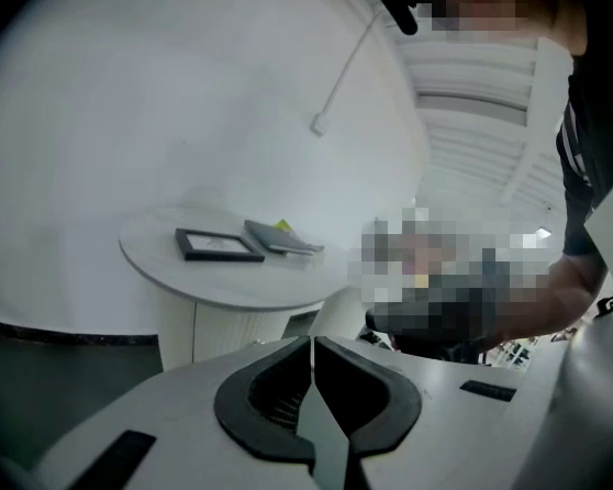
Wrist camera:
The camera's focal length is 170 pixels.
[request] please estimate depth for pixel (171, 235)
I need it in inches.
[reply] Maybe 11.4 in.
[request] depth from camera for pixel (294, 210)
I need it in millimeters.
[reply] Roughly 921 mm.
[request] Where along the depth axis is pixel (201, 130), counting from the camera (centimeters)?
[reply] Around 49.2 cm.
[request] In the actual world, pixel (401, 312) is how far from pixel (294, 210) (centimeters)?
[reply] Approximately 83.7 cm.
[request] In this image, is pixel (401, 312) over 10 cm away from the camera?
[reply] yes
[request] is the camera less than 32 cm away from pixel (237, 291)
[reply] yes
